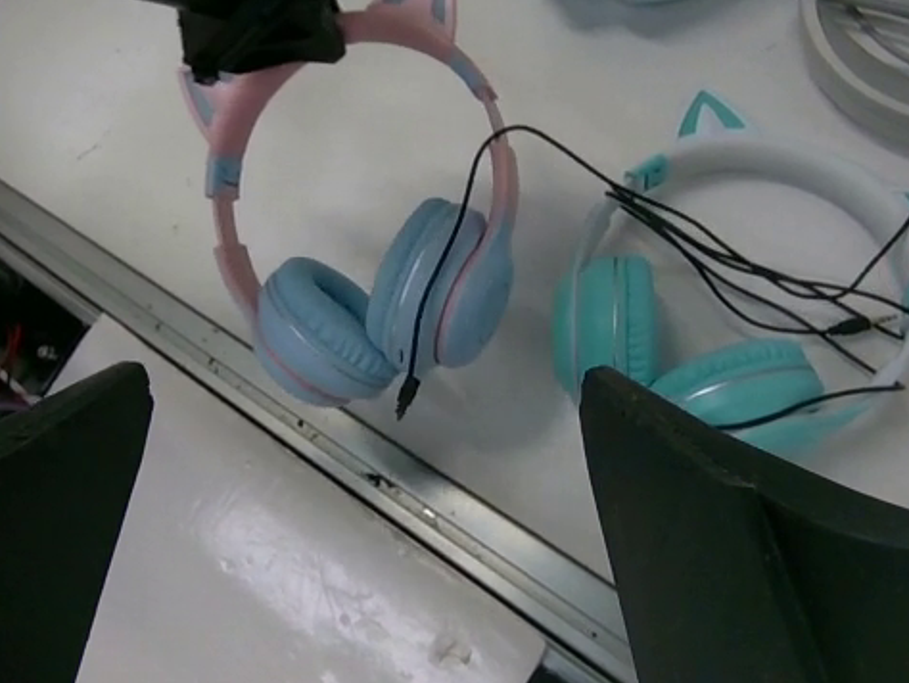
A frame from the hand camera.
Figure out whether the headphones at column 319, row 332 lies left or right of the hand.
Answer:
Left.
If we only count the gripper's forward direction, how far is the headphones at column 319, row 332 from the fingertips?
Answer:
Roughly 129 millimeters.
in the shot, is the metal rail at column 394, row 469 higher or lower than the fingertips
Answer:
Lower.
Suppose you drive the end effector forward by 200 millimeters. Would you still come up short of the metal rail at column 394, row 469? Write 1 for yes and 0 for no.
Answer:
0
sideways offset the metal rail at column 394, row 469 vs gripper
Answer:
7 millimeters right.
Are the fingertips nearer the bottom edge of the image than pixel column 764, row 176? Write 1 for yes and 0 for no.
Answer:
1.
